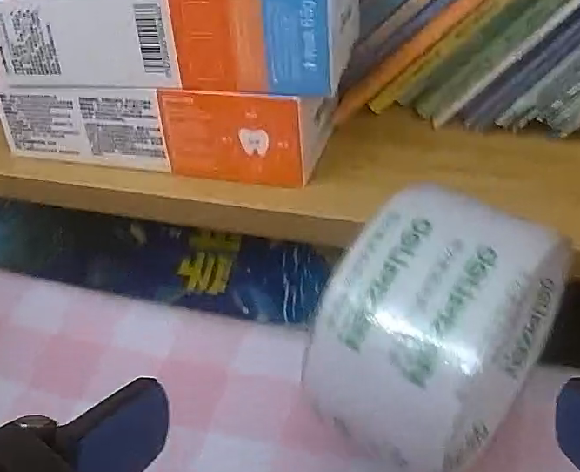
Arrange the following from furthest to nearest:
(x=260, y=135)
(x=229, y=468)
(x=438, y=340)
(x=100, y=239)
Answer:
(x=100, y=239), (x=260, y=135), (x=229, y=468), (x=438, y=340)

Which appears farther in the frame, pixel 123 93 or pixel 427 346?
pixel 123 93

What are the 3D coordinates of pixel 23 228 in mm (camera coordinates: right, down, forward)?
(-158, -4, 363)

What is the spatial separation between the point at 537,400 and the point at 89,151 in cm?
20.3

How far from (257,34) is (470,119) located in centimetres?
10.4

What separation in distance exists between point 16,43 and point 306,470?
0.639ft

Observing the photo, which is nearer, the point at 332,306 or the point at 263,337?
the point at 332,306

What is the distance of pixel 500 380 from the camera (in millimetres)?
163

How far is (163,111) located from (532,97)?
147 mm

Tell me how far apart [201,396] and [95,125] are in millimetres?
116

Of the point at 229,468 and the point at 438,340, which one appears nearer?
the point at 438,340

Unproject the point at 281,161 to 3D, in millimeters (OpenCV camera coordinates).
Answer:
(-3, -28, 241)

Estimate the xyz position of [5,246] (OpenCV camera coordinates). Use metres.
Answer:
(-0.167, 0.006, 0.356)

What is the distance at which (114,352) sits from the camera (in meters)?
0.245

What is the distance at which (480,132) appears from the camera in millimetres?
264

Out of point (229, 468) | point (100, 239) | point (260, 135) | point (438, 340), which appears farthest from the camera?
point (100, 239)

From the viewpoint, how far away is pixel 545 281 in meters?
0.161

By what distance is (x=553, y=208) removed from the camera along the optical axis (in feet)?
0.746

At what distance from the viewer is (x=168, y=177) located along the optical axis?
0.260 metres

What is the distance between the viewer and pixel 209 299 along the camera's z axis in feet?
1.153

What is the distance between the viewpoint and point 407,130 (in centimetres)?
26.9

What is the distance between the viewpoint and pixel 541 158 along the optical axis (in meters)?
0.248

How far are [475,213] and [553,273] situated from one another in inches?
1.10
